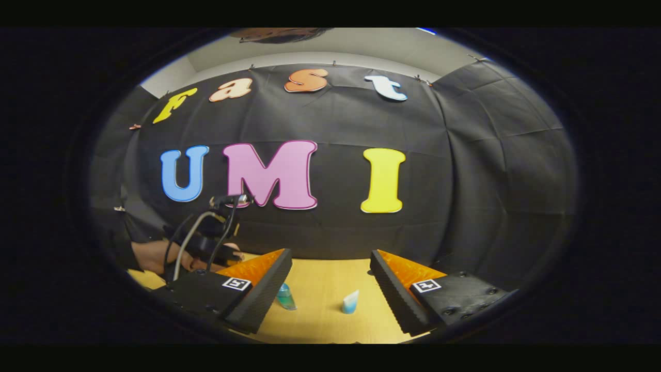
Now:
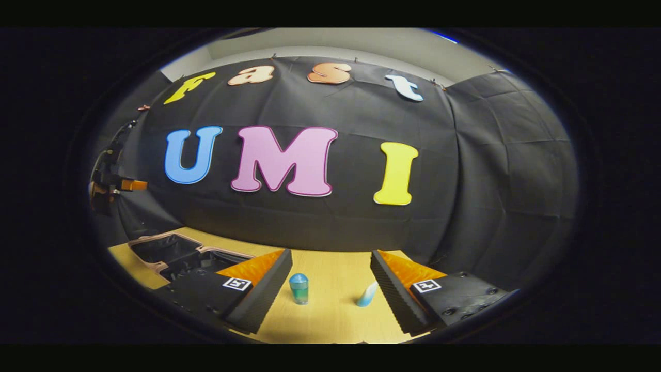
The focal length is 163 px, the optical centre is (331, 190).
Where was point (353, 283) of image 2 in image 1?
[342, 293]
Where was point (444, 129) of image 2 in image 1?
[433, 128]
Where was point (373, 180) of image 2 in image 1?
[359, 189]
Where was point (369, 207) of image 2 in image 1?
[358, 216]
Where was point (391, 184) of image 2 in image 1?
[378, 192]
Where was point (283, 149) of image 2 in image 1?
[265, 165]
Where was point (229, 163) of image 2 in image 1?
[218, 181]
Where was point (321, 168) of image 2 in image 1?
[304, 181]
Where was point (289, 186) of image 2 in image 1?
[275, 200]
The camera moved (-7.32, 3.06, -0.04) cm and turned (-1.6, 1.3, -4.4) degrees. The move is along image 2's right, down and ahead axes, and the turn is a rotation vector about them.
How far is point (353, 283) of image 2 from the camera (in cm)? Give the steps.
Same point in image 1: (342, 293)
Lens distortion: too large to triangulate
Depth ~ 44.9 cm
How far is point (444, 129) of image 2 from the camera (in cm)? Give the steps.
Same point in image 1: (433, 128)
Lens distortion: too large to triangulate
Depth ~ 70.5 cm
